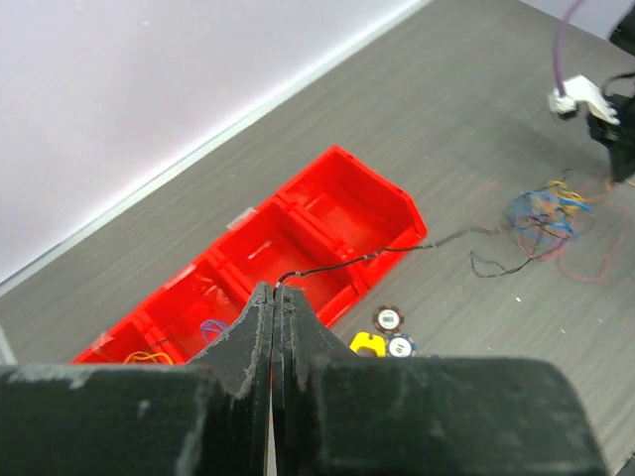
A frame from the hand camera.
farther object (the surface at (107, 76) | the surface at (417, 28))	the surface at (417, 28)
the surface at (444, 307) vs the surface at (378, 89) farther	the surface at (378, 89)
the surface at (254, 151)–the surface at (107, 76) distance	25.8 centimeters
the surface at (73, 331) distance to camera	60.0 centimeters
